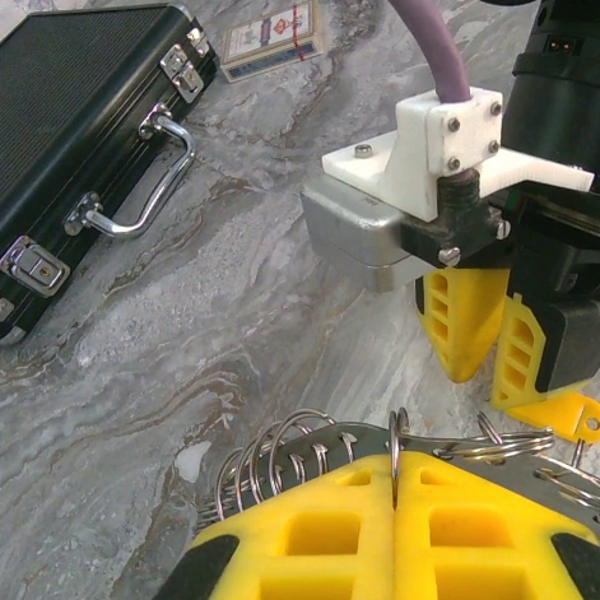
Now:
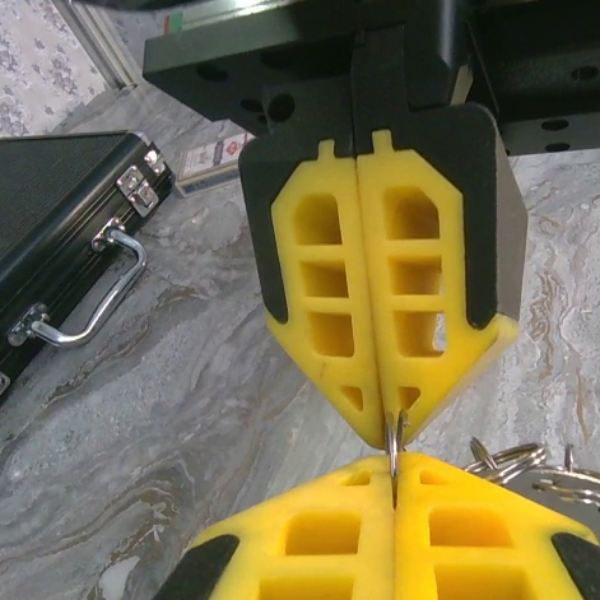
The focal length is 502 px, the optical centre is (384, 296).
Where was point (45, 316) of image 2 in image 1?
[98, 205]
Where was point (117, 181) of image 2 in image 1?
[161, 62]
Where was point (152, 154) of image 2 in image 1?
[195, 32]
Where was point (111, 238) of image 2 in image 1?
[158, 125]
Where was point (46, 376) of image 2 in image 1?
[104, 267]
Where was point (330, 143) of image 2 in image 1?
moved
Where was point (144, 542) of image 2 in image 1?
[214, 428]
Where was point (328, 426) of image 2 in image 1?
[395, 324]
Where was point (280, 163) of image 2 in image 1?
moved
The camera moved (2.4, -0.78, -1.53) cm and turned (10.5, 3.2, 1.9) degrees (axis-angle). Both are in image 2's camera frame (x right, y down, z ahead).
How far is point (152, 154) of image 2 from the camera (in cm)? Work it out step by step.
Match in image 1: (195, 32)
Lens distortion: small
With the camera's turn undone = (195, 32) rotated by (-10.5, -3.2, -1.9) degrees = (171, 142)
Disparity in x = 171 - 152 = 19 px
Pixels from centre = 171 - 384 = -213 px
Depth = (focal length * move right - pixels from centre * move ahead) / disparity = (502 * 2.4 - (-213) * (-1.53)) / 19 = (1204.8 - 325.89) / 19 = 878.91 / 19 = 46.3 cm
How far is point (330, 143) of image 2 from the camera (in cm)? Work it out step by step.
Match in image 1: it moved, so can't triangulate
Depth: about 9.5 cm
